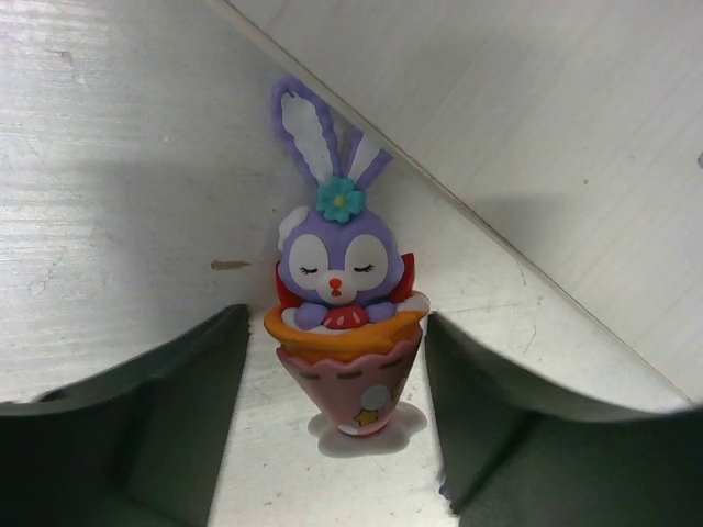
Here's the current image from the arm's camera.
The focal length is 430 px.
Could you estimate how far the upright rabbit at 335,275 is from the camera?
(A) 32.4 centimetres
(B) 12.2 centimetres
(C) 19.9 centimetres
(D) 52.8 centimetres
(B) 12.2 centimetres
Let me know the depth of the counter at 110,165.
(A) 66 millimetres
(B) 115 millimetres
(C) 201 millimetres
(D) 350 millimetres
(B) 115 millimetres
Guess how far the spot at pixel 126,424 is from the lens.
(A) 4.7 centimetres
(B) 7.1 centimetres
(B) 7.1 centimetres
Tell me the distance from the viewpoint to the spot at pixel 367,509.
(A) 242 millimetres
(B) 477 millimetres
(A) 242 millimetres
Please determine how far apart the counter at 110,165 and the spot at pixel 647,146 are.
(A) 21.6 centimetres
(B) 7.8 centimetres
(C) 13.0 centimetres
(C) 13.0 centimetres
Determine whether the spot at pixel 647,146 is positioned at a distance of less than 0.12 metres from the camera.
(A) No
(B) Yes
(B) Yes
